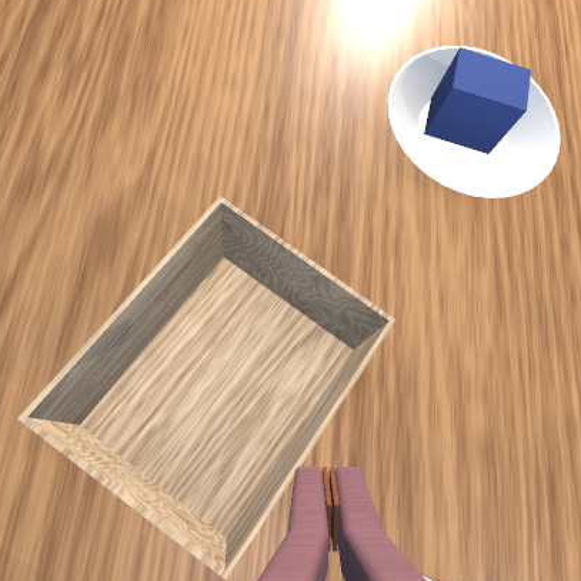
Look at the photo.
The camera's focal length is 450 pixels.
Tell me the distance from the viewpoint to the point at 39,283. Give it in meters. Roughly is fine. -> 0.31 m or so.
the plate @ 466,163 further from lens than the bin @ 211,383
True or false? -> true
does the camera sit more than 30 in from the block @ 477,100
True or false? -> false
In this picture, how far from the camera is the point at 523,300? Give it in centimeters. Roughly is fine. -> About 35 cm.
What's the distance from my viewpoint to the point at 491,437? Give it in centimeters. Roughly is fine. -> 31 cm.
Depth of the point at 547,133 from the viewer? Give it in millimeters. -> That's 382 mm.
